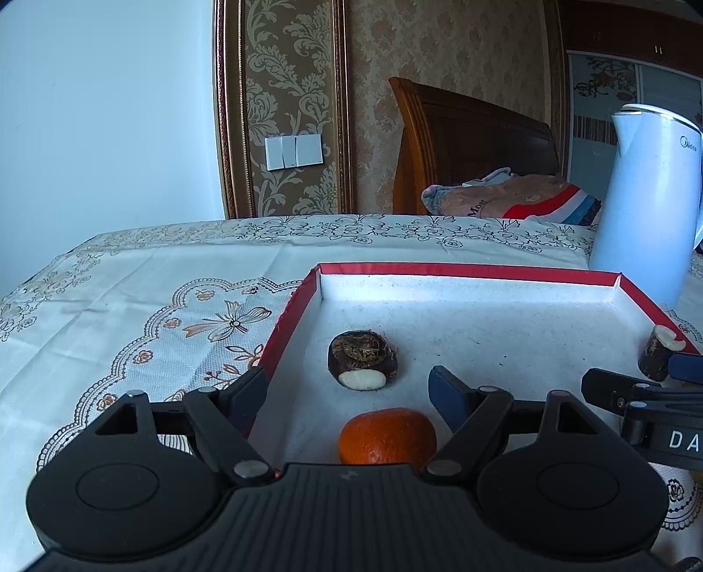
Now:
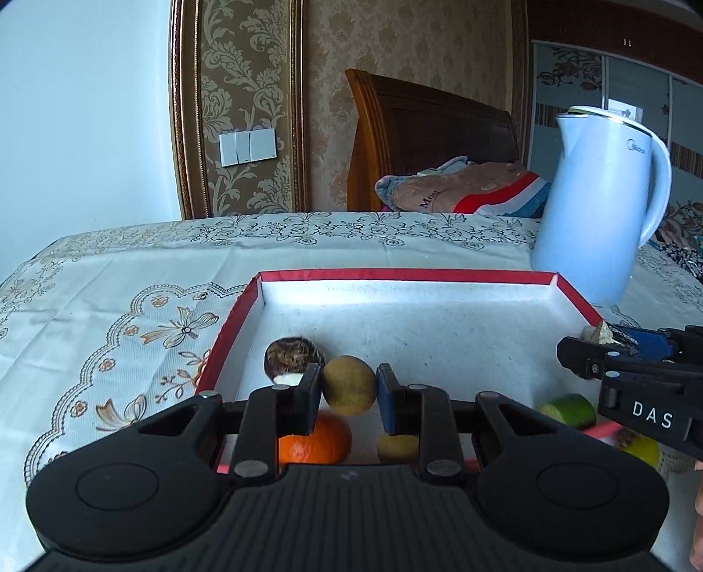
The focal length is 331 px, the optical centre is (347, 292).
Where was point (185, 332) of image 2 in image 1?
[233, 326]
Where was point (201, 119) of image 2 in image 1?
[246, 122]
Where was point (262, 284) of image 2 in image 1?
[322, 277]
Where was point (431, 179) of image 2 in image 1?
[477, 189]
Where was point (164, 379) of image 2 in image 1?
[208, 374]
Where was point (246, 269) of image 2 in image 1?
[298, 266]
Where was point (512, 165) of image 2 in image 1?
[554, 177]
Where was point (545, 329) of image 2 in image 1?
[613, 331]
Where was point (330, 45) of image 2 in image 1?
[373, 52]
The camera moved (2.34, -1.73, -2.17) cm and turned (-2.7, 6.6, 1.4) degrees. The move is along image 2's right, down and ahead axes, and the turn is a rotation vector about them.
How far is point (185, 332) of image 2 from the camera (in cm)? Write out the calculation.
In image 1: (233, 326)
Lens distortion: too large to triangulate
Depth ≈ 27.1 cm
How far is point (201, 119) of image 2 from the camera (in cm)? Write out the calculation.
In image 1: (246, 122)
Lens distortion: too large to triangulate
Depth ≈ 68.7 cm
